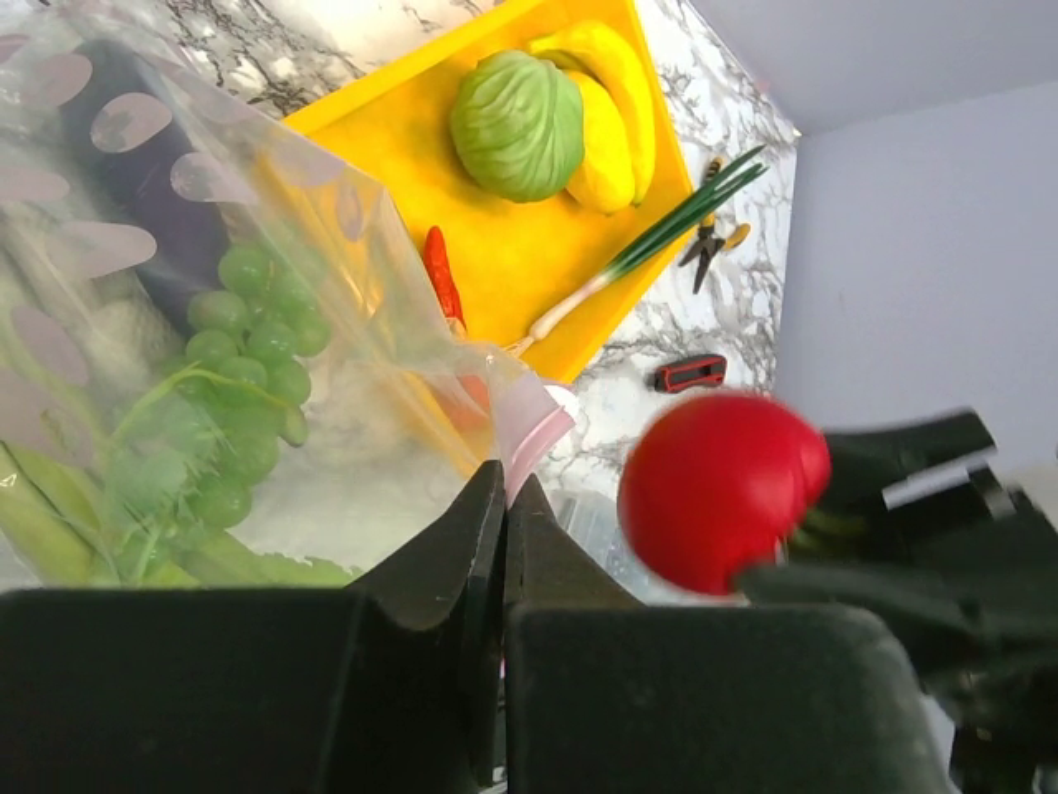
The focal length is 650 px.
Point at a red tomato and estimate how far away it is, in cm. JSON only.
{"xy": [721, 478], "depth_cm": 22.6}
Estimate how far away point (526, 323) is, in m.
0.540
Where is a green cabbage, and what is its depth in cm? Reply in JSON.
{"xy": [519, 111], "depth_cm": 41.7}
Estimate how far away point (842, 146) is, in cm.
93.9
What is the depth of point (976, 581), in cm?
23.0
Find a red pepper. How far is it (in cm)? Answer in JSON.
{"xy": [435, 255], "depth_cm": 44.7}
